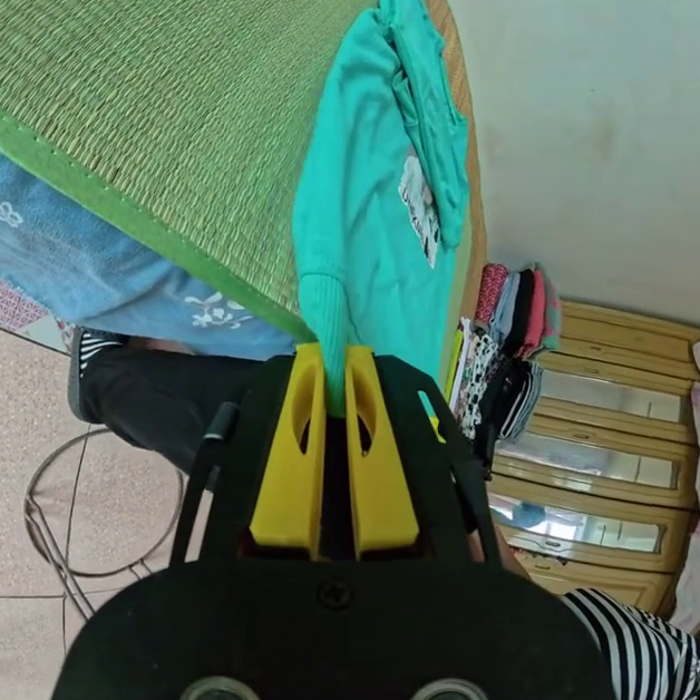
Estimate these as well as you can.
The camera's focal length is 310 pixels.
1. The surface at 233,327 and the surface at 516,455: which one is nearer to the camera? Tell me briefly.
Closer: the surface at 233,327
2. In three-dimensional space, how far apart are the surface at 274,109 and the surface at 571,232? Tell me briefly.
About 154.1 cm.
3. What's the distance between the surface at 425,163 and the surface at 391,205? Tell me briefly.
About 15.8 cm apart.
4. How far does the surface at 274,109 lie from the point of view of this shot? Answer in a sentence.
Its depth is about 17.1 cm.
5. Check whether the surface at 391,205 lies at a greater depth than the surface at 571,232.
No.
